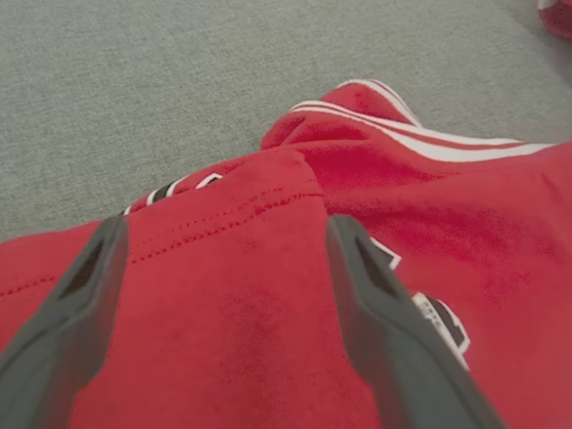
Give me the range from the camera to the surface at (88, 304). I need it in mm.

The distance from the camera to the surface at (88, 304) is 79 mm.

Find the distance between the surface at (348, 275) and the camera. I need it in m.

Along the camera's viewing axis, the surface at (348, 275) is 0.092 m out.

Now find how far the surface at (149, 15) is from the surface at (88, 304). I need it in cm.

The segment joining the surface at (88, 304) and the surface at (149, 15) has a length of 23.6 cm.

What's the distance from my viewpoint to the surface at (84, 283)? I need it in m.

The distance between the lens and the surface at (84, 283) is 0.084 m.

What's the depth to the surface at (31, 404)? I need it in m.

From the viewpoint of this photo, the surface at (31, 404) is 0.063 m away.

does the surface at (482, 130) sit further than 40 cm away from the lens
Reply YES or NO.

NO

